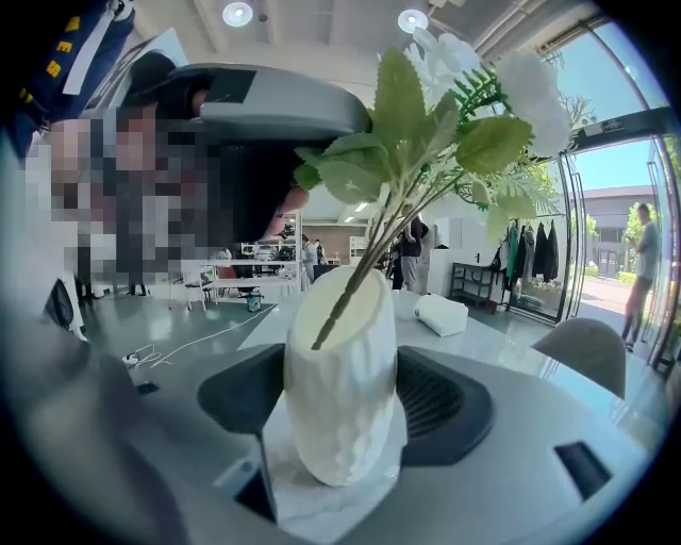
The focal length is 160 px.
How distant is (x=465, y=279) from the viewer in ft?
7.908

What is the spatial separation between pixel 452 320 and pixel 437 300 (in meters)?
0.070

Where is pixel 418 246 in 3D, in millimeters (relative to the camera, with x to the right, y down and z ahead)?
(991, -300, 2031)

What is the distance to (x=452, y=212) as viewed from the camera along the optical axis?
2.730 meters

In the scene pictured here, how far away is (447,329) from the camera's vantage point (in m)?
0.301

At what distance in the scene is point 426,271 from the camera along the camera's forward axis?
305.8 cm

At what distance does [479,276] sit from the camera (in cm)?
210.4

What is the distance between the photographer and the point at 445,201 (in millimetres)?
2892

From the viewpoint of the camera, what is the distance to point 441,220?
109.68 inches

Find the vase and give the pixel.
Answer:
(342, 382)

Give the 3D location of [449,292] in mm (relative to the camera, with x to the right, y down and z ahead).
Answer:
(1908, 431, 2604)

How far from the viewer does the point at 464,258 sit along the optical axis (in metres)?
2.557
